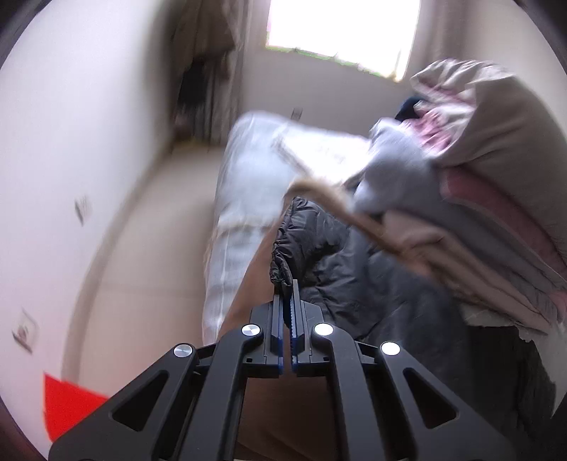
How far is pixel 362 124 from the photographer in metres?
1.842

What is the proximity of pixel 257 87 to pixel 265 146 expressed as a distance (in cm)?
119.9

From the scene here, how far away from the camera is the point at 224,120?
149.8 centimetres

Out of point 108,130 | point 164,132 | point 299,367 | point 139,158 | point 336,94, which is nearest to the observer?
point 299,367

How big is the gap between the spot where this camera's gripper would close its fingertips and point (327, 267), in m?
0.075

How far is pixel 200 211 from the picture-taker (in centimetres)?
113.2

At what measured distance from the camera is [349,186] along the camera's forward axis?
49.3 cm

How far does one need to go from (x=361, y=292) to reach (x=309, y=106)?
189.0cm

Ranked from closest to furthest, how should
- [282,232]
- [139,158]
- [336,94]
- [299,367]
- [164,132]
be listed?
[299,367] < [282,232] < [139,158] < [164,132] < [336,94]

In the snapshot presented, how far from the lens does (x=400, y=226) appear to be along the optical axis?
1.200 ft

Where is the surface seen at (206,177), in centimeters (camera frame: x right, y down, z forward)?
(-50.0, -36.7, 137.2)

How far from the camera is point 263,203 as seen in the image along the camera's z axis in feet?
1.521

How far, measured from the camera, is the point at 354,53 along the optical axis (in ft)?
4.524

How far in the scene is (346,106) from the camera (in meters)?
1.705

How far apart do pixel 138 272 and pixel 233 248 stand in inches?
28.24

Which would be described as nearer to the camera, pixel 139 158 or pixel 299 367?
pixel 299 367

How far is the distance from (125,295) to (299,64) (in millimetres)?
1940

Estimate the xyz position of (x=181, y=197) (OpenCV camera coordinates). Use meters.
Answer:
(-0.591, -0.207, 1.195)

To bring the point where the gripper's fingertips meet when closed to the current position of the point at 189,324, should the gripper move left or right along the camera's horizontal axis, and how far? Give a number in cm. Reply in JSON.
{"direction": "left", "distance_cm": 34.3}

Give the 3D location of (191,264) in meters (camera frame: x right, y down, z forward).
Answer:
(-0.395, 0.138, 0.901)

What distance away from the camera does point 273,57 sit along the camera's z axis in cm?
133.1

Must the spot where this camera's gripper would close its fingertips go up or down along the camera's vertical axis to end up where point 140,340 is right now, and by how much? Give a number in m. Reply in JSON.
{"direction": "down", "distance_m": 0.365}

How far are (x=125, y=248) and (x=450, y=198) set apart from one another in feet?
4.007

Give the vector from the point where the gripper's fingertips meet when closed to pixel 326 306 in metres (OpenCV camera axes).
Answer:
(0.039, 0.029, 0.049)

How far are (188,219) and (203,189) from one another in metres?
0.276

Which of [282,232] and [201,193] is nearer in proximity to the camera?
[282,232]
